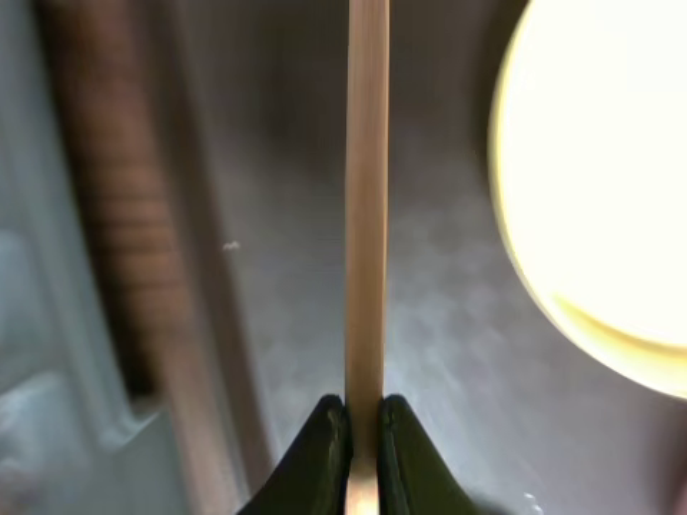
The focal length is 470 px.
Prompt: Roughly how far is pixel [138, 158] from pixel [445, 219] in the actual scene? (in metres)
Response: Approximately 0.111 metres.

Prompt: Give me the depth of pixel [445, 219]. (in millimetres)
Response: The depth is 169 millimetres.

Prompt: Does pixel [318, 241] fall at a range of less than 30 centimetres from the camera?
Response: Yes

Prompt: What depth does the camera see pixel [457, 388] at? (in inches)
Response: Estimated at 7.1 inches.

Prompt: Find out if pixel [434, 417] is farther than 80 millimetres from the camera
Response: Yes

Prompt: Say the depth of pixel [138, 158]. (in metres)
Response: 0.164 metres.

